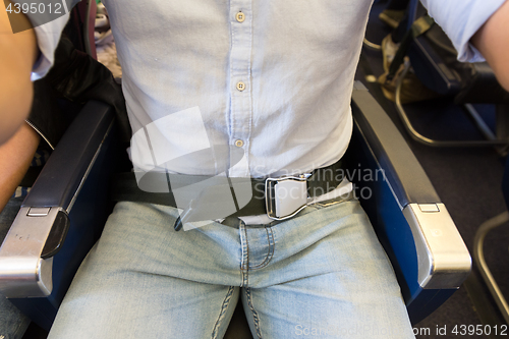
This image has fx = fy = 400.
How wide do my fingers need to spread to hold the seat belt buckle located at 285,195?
5.9 centimeters
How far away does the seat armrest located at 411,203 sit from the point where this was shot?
47.1 centimeters
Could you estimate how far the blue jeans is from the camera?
52.1 centimeters
